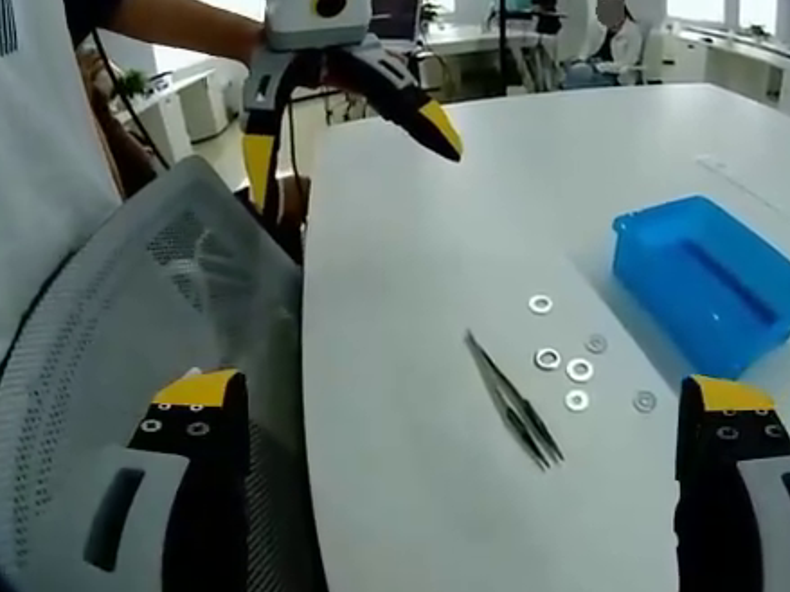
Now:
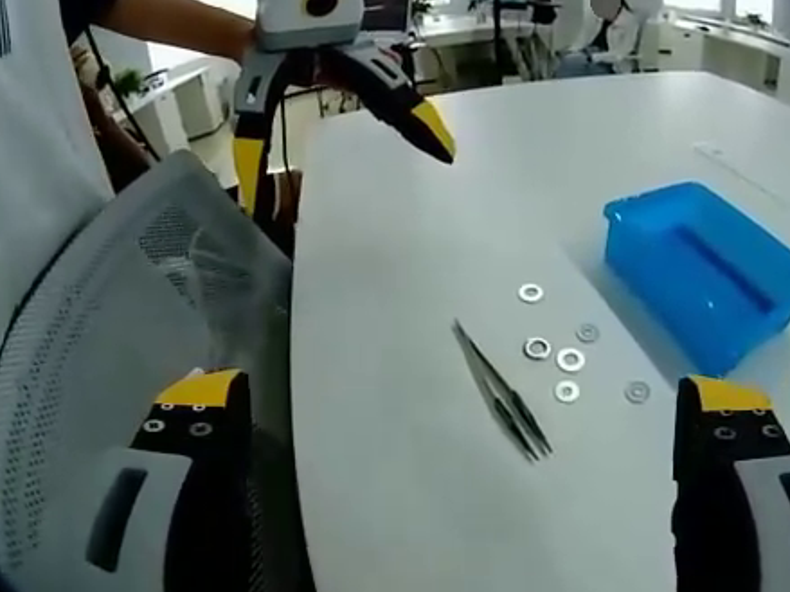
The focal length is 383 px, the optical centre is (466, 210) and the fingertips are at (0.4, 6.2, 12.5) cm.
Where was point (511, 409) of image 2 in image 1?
[523, 418]
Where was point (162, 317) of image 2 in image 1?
[168, 321]
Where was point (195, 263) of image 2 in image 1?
[201, 266]
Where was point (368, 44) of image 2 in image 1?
[375, 45]
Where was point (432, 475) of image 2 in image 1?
[444, 483]
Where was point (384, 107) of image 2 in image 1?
[391, 107]
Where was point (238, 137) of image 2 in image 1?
[248, 134]
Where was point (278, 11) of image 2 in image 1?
[287, 12]
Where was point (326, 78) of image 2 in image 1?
[333, 79]
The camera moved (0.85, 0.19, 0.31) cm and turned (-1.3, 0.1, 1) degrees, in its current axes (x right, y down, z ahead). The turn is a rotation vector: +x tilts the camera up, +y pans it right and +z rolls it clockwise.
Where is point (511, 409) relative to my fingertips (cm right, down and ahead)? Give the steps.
Same point in image 1: (523, 418)
Lens distortion: too large to triangulate
Depth ≈ 21.6 cm
Right of the camera ≈ 2.8 cm
Down from the camera ≈ 12.5 cm
Offset = (right, down, depth) − fingertips = (2.8, 12.5, 21.6) − (0.4, 6.2, 12.5) = (2.4, 6.3, 9.1) cm
Between the fingers? no
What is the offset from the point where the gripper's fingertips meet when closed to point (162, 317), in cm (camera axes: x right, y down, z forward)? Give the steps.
Same point in image 1: (168, 321)
Lens distortion: too large to triangulate
Depth ≈ 19.9 cm
Right of the camera ≈ -21.5 cm
Down from the camera ≈ 7.5 cm
Offset = (right, down, depth) − fingertips = (-21.5, 7.5, 19.9) − (0.4, 6.2, 12.5) = (-21.9, 1.3, 7.4) cm
Between the fingers? no
